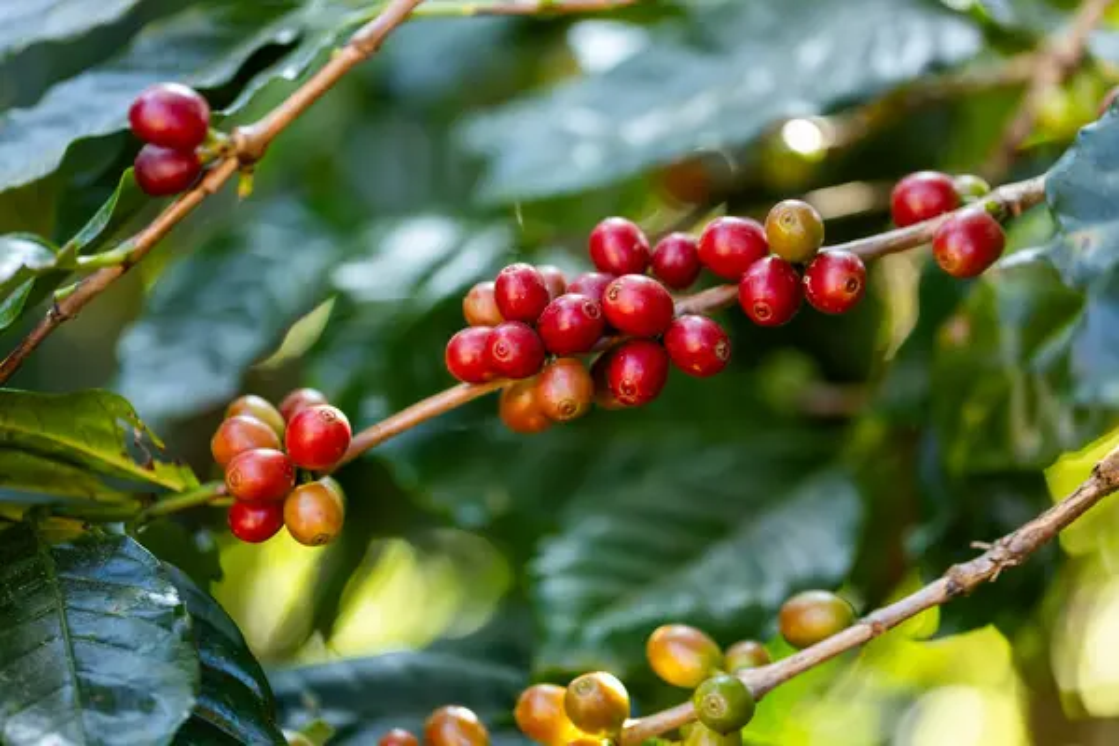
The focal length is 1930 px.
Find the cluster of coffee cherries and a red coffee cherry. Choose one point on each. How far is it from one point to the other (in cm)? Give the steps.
Cluster of coffee cherries: at (280, 465), depth ≈ 33.6 cm
Red coffee cherry: at (170, 116), depth ≈ 35.0 cm
Gap in the image plane ≈ 6.6 cm
Depth gap = 35.0 - 33.6 = 1.4 cm
Total distance = √(gap in the image plane² + depth gap²) = √(6.6² + 1.4²) = 6.7 cm
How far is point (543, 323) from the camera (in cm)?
33.0
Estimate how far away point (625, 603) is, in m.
0.446
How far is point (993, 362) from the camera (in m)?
0.414
